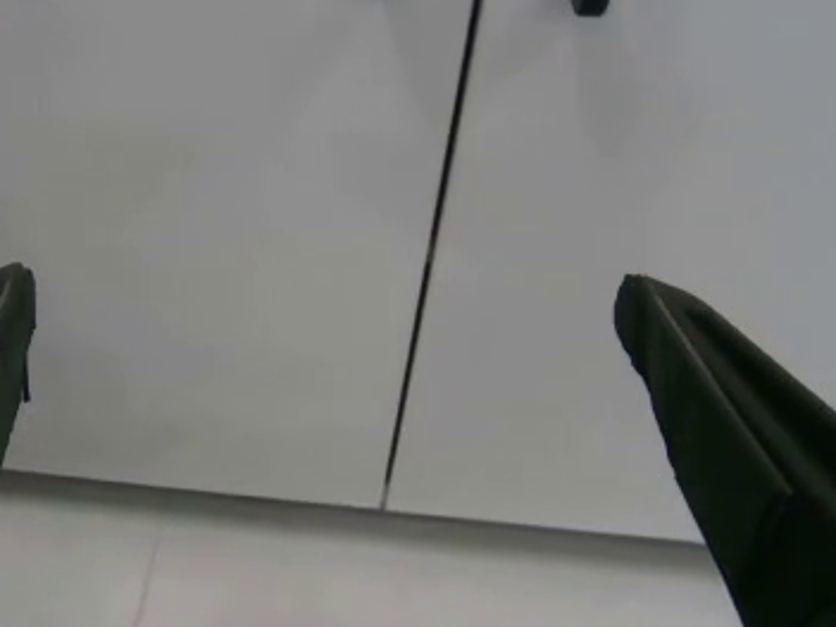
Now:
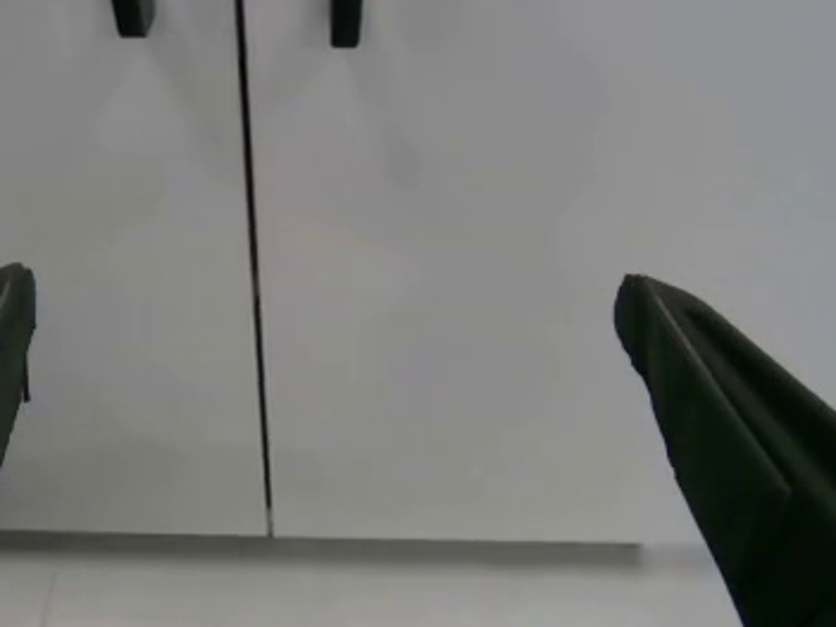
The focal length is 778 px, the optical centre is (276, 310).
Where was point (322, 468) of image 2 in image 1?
[453, 444]
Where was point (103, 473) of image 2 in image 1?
[236, 432]
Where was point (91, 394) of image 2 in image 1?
[245, 352]
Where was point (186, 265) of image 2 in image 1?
[370, 229]
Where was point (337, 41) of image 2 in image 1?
[582, 14]
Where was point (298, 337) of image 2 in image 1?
[462, 308]
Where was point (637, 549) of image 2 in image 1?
hidden
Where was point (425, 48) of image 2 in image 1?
[653, 28]
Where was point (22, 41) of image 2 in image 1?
[268, 0]
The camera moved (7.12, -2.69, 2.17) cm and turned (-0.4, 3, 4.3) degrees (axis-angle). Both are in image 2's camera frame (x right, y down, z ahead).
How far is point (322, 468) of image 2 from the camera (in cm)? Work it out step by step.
In image 1: (453, 444)
Lens distortion: small
With the camera's turn undone = (453, 444) rotated by (0.4, -3, -4.3) degrees = (420, 425)
Parallax in x = 420 - 322 = 98 px
Pixels from centre = 420 - 276 = 144 px
Depth = (focal length * move right - pixels from centre * move ahead) / parallax = (778 * 7.12 - 144 * 2.17) / 98 = (5539.36 - 312.48) / 98 = 5226.88 / 98 = 53.3 cm
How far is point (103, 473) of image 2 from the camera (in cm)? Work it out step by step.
In image 1: (236, 432)
Lens distortion: small
With the camera's turn undone = (236, 432) rotated by (0.4, -3, -4.3) degrees = (204, 431)
Parallax in x = 204 - 103 = 101 px
Pixels from centre = 204 - 276 = -72 px
Depth = (focal length * move right - pixels from centre * move ahead) / parallax = (778 * 7.12 - (-72) * 2.17) / 101 = (5539.36 - (-156.24)) / 101 = 5695.6 / 101 = 56.4 cm
